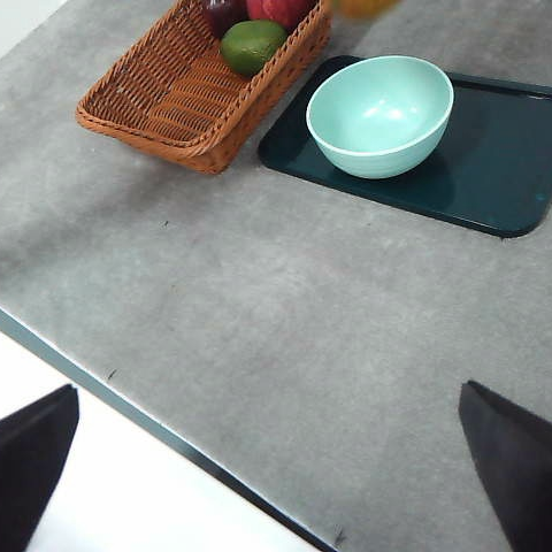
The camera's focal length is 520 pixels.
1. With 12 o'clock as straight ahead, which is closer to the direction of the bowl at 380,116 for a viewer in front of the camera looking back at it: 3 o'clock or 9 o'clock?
9 o'clock
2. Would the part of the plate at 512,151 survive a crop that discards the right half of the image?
no
